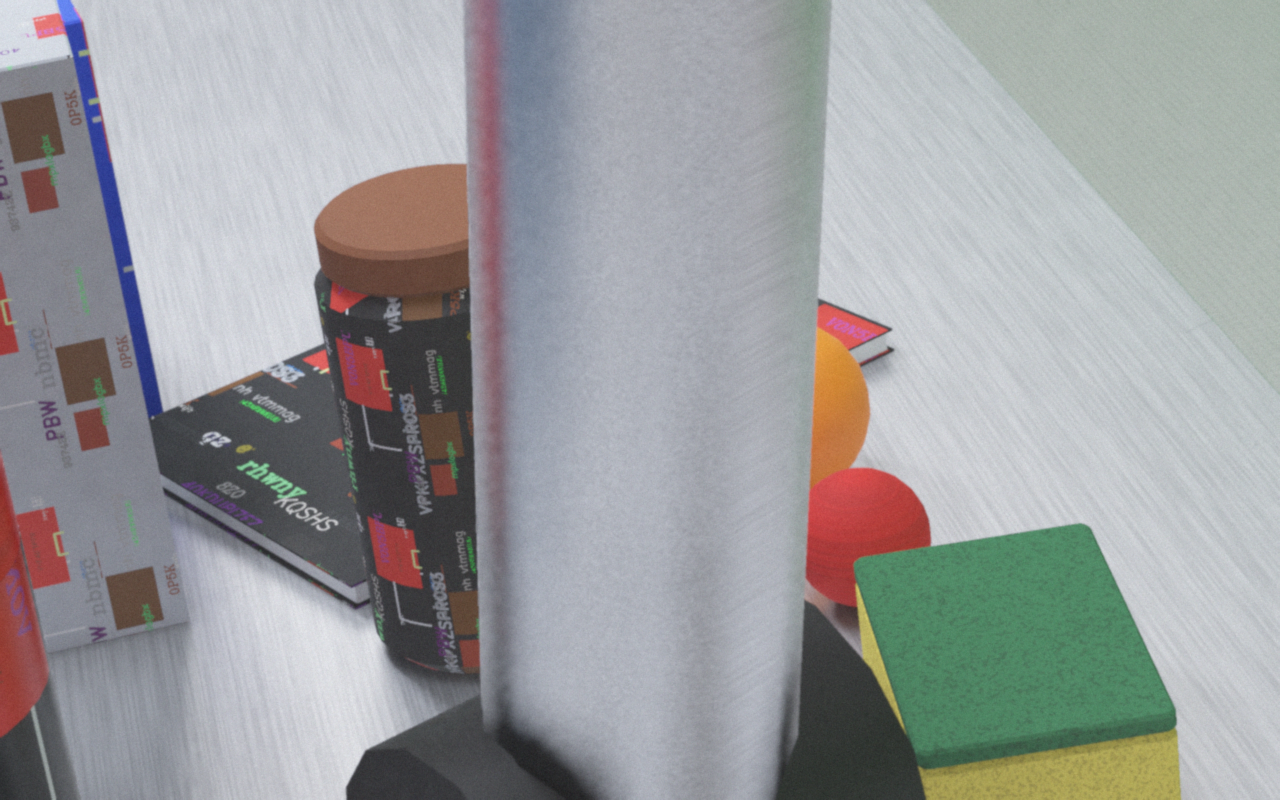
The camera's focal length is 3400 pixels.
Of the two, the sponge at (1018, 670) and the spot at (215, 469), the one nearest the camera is the sponge at (1018, 670).
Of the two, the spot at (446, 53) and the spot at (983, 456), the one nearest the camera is the spot at (983, 456).
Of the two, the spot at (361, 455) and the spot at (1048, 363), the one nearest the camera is the spot at (361, 455).
